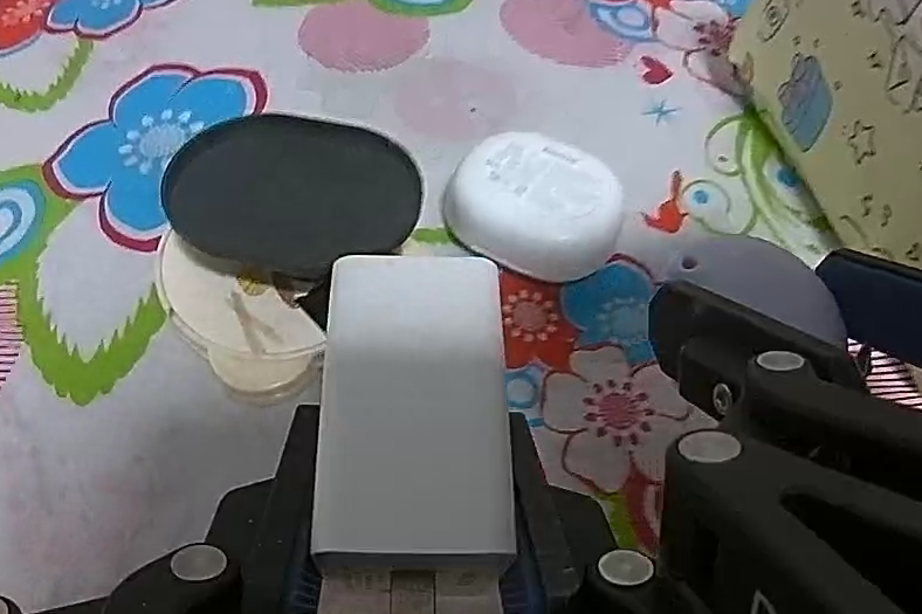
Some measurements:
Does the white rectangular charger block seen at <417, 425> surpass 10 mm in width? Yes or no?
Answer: Yes.
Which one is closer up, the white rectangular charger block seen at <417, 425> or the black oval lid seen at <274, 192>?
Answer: Between the black oval lid seen at <274, 192> and the white rectangular charger block seen at <417, 425>, the nearer to the camera turns out to be the white rectangular charger block.
